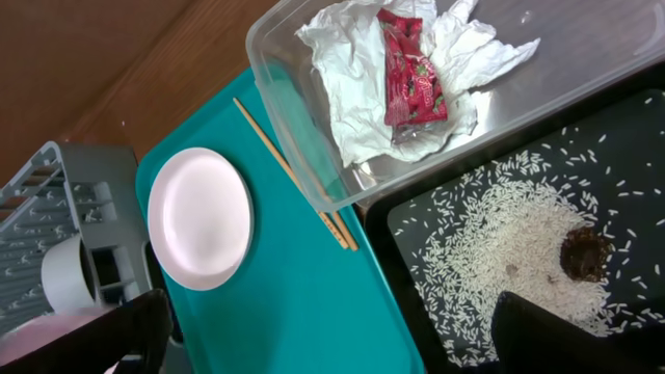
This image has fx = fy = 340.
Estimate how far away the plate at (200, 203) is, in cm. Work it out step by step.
Real span ≈ 18.8 cm
Opposite edges: (200, 148), (200, 290)
Span in the image = 290 - 148 = 142 px
Depth = focal length · real span / span in the image = 340 · 18.8 / 142 = 45.0 cm
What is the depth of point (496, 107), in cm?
30.3
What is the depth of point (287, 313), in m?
0.400
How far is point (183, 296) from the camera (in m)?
0.475
